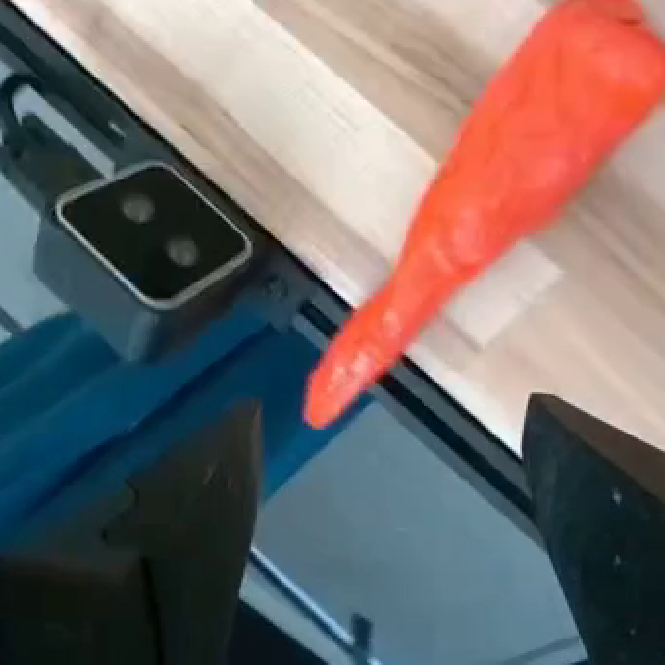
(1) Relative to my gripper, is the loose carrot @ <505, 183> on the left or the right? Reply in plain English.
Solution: The loose carrot @ <505, 183> is positioned to the gripper's right.
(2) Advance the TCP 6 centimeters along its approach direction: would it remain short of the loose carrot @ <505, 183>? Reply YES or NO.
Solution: NO.
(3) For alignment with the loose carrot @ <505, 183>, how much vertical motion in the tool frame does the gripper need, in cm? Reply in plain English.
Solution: In gripper coordinates, the vertical delta from the gripper's pointing axis to the loose carrot @ <505, 183> is 3.5 centimeters up.
